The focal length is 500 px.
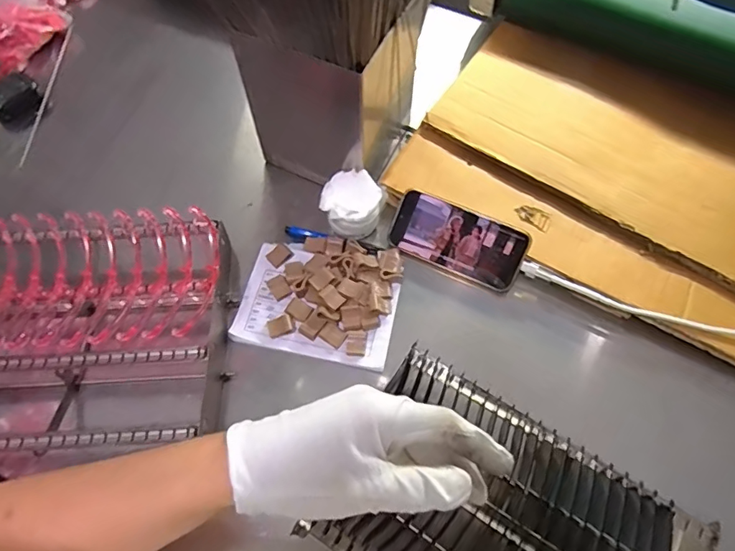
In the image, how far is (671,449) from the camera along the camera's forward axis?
21.00 inches

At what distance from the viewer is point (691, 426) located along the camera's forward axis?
0.529 m

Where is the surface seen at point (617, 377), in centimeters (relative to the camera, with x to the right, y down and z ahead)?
(27.8, 11.4, 55.6)

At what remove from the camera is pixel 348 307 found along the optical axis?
0.557 meters

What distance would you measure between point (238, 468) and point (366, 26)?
1.241ft

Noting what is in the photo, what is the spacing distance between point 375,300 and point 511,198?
0.218m

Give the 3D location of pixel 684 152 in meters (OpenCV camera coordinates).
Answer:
(0.391, -0.152, 0.615)

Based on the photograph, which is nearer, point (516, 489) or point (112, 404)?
point (516, 489)

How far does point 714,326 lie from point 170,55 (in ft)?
2.692

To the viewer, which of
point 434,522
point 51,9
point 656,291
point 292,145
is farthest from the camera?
point 51,9

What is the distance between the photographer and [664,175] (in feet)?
1.966

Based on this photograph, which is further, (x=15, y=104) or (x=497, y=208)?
(x=15, y=104)

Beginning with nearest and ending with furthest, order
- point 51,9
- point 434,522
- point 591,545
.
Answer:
point 591,545 < point 434,522 < point 51,9

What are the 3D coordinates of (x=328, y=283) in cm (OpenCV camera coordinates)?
(-4.4, 0.9, 56.6)

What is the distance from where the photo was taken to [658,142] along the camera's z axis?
1.994 ft

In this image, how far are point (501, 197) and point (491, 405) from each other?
0.253 metres

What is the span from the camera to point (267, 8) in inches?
17.97

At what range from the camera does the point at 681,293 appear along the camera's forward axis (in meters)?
0.566

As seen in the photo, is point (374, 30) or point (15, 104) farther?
point (15, 104)

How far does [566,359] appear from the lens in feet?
1.900

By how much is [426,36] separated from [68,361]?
0.764 m

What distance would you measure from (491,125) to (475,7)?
0.220 meters

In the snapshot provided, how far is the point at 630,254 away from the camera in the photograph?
0.585 metres
